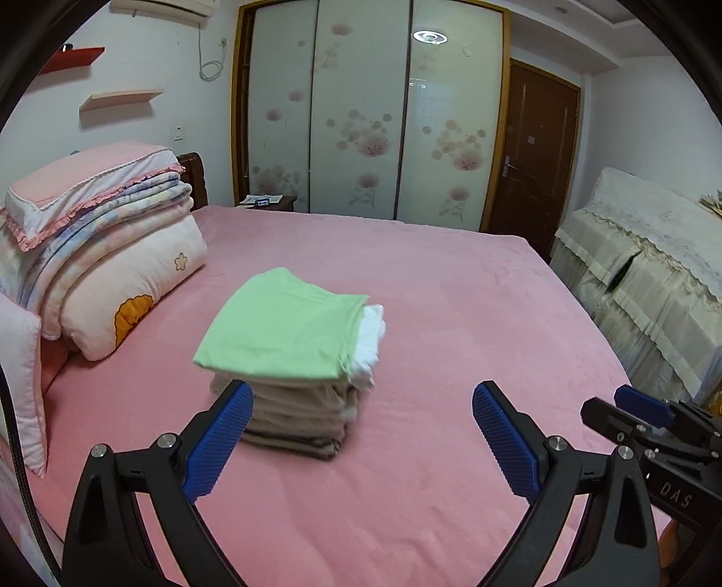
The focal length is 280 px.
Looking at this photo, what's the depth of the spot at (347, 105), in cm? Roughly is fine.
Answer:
Approximately 181 cm.
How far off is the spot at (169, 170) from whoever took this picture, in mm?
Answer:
Approximately 689 mm.
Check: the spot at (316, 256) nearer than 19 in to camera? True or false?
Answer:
False.
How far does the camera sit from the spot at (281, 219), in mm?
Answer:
Approximately 1562 mm.
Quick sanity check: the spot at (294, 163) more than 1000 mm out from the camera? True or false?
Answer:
True.
